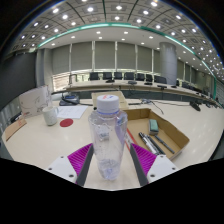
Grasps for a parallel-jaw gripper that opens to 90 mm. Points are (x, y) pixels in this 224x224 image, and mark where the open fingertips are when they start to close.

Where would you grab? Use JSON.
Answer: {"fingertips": [[144, 129], [159, 128]]}

